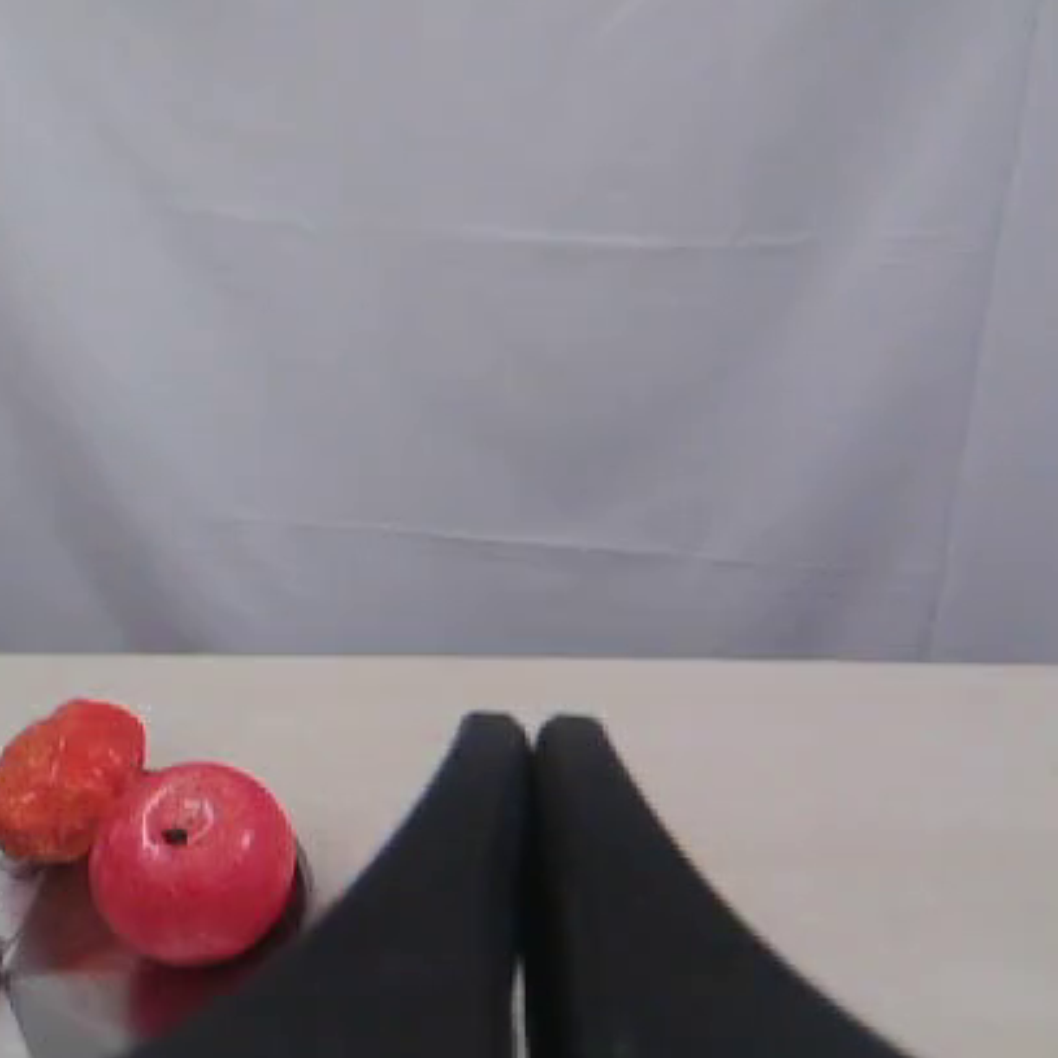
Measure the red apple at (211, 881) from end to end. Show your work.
True size ~ 8.1 cm
Edges: (124, 793), (263, 933)
Size in pixels = sqrt((263 - 124)**2 + (933 - 793)**2) = 197 px
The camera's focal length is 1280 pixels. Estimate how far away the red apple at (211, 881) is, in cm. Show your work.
Depth = focal length * true size / size in pixels = 1280 * 8.1 / 197 = 52.6 cm
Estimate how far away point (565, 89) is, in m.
0.95
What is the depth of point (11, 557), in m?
1.17
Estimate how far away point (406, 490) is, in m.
1.14
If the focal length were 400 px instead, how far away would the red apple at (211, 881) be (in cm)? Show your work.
Depth = focal length * true size / size in pixels = 400 * 8.1 / 197 = 16.4 cm
